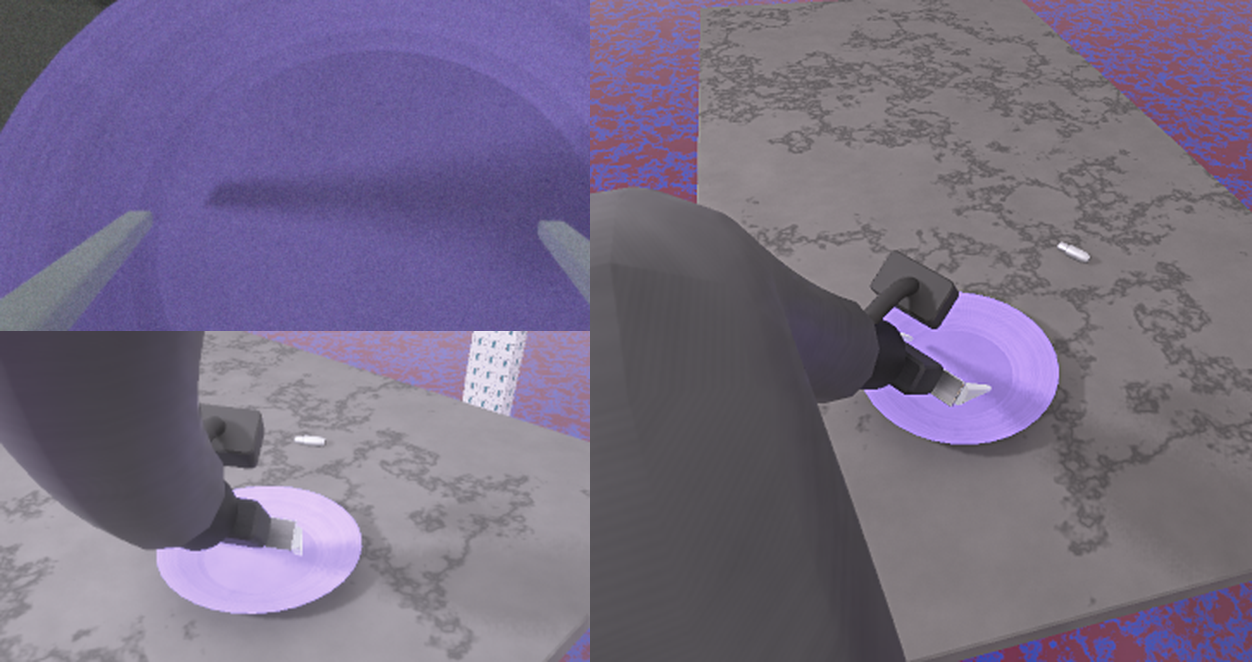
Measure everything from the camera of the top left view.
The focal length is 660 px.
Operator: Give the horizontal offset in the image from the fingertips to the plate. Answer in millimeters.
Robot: 12 millimeters right
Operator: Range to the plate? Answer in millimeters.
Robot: 168 millimeters
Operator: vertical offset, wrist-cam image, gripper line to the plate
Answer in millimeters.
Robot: 6 millimeters down
